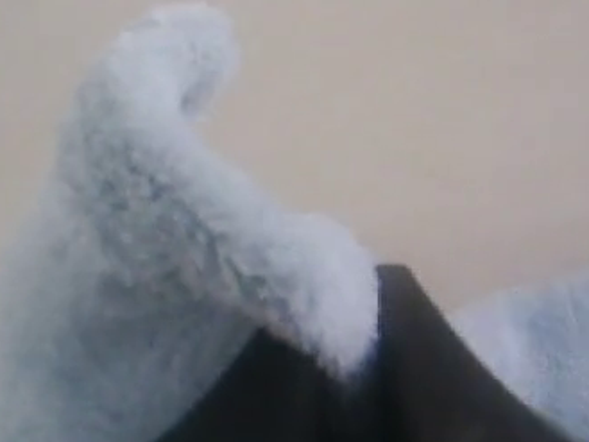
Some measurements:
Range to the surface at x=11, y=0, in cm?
39.1 cm.
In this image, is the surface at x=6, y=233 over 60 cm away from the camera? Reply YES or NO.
NO.
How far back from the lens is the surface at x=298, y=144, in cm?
32.3 cm.
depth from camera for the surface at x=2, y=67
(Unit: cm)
37.6 cm.
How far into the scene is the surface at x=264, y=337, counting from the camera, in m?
0.097 m.
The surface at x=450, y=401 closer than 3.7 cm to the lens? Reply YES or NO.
NO.
